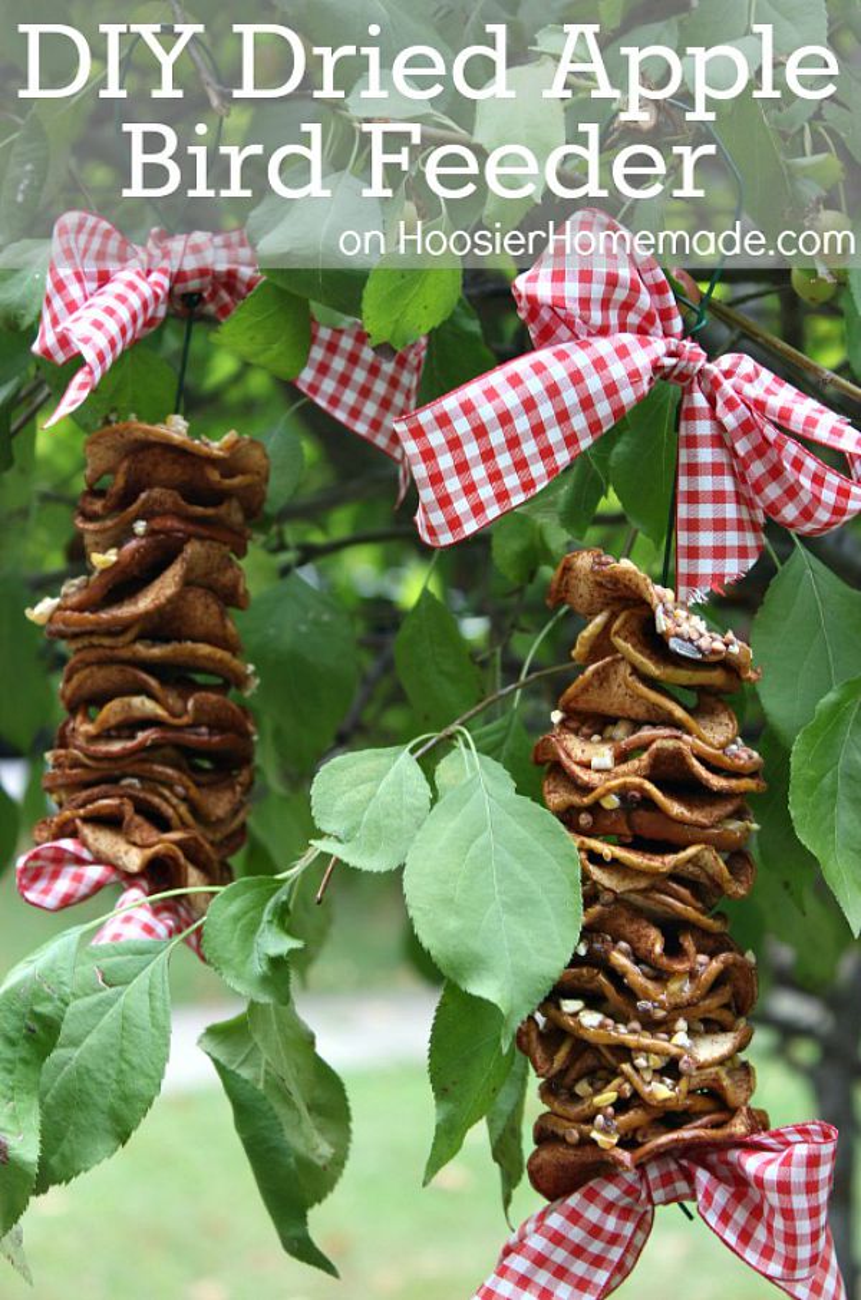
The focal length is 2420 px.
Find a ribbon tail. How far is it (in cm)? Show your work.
Location: (518, 429)
Edges: (421, 495), (665, 340)
Size in the image = sqrt((665 - 421)^2 + (495 - 340)^2) = 289 px
Actual size ≈ 9.3 cm
Distance from the camera = focal length * actual size / size in the image = 2420 * 9.3 / 289 = 77.9 cm
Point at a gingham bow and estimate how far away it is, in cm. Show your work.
Location: (223, 276)
Edges: (50, 270), (418, 391)
Size in the image = sqrt((418 - 50)^2 + (391 - 270)^2) = 387 px
Actual size ≈ 14.7 cm
Distance from the camera = focal length * actual size / size in the image = 2420 * 14.7 / 387 = 91.9 cm
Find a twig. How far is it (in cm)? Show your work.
Location: (490, 703)
Edges: (416, 749), (571, 663)
Size in the image = sqrt((571 - 416)^2 + (749 - 663)^2) = 177 px
Actual size ≈ 6.0 cm
Distance from the camera = focal length * actual size / size in the image = 2420 * 6.0 / 177 = 82.0 cm
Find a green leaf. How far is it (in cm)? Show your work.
Location: (494, 894)
Edges: (482, 759), (511, 1035)
Size in the image = sqrt((511 - 482)^2 + (1035 - 759)^2) = 278 px
Actual size ≈ 8.4 cm
Distance from the camera = focal length * actual size / size in the image = 2420 * 8.4 / 278 = 73.1 cm
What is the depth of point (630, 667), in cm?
77.7
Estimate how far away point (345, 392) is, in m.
0.94
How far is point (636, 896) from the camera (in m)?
0.76
